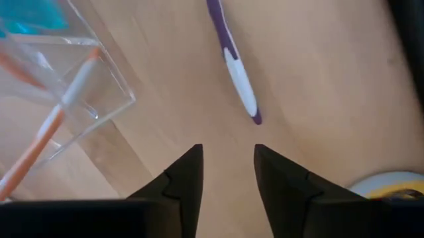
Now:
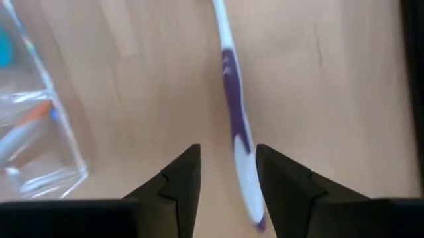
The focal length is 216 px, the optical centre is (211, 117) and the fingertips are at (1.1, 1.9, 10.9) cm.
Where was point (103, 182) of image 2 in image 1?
[147, 101]
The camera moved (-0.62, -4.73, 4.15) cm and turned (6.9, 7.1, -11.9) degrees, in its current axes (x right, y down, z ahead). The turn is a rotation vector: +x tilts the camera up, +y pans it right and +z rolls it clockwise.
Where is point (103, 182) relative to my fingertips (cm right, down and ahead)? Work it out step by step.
Match in image 1: (147, 101)
Lens distortion: small
Without the rotation = (147, 101) rotated by (-6.9, -7.1, 11.9) degrees = (119, 111)
Disparity in y = 111 − 182 = -71 px
Pixels from centre = 111 − 117 = -6 px
Depth = (focal length × move down − pixels from centre × move ahead) / disparity = (216 × (-4.73) − (-6) × 4.15) / (-71) = (-1021.68 − (-24.9)) / (-71) = -996.78 / (-71) = 14.0 cm
Right of the camera = (x − centre x) × depth / focal length = (103 − 211) × 14.0 / 216 = -7.0 cm
Down from the camera = (y − centre y) × depth / focal length = (182 − 117) × 14.0 / 216 = 4.2 cm
Offset = (right, down, depth) − fingertips = (-7.0, 4.2, 14.0) − (1.1, 1.9, 10.9) = (-8.1, 2.3, 3.1) cm
Between the fingers? no
